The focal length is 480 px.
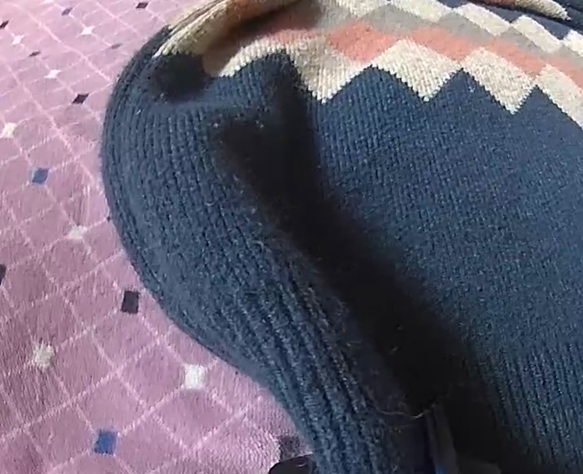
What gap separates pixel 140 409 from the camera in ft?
0.431

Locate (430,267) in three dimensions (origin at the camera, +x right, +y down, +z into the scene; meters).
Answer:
(0.045, 0.009, 0.153)

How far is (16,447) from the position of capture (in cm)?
11.7

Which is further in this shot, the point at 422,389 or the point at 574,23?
the point at 574,23

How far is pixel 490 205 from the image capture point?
0.170m

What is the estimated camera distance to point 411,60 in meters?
0.219

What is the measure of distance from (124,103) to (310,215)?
7.6cm

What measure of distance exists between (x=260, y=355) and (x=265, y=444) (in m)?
0.044

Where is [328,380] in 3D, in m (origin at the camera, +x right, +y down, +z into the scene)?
(0.007, 0.028, 0.093)

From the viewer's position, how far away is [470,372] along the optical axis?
135 mm

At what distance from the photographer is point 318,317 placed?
10.0 centimetres

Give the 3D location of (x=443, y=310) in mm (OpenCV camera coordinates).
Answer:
(47, 23, 145)

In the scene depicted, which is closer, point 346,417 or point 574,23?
point 346,417

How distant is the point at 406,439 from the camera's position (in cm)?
8.7

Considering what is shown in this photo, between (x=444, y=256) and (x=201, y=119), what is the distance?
90 mm

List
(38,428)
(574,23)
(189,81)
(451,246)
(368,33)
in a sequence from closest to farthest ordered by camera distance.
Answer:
(38,428)
(451,246)
(189,81)
(368,33)
(574,23)

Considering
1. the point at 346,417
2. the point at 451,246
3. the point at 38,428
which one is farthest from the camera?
the point at 451,246

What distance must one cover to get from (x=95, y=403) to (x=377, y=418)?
3.47 inches

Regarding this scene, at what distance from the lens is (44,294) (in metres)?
0.150

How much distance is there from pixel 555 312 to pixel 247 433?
0.358 feet

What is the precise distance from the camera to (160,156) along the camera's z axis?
136 millimetres

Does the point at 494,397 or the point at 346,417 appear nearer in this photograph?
the point at 346,417

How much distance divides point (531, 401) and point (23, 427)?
156 mm
